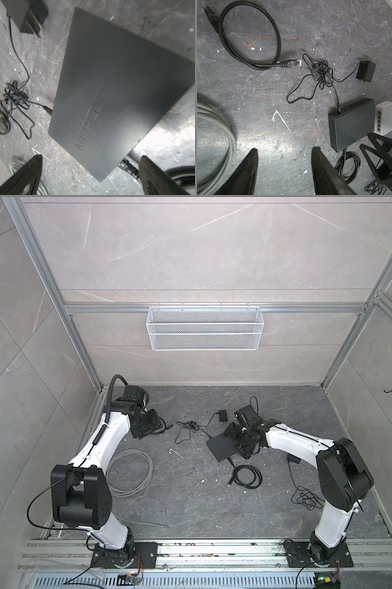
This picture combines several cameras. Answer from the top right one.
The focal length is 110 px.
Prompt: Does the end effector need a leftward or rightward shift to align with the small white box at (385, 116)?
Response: Right.

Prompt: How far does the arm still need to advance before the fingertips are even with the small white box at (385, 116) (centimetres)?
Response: 23.5 centimetres.

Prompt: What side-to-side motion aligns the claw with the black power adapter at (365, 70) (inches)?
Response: Right: 8.9 inches.

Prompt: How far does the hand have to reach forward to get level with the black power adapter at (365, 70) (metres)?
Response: 0.228 metres.

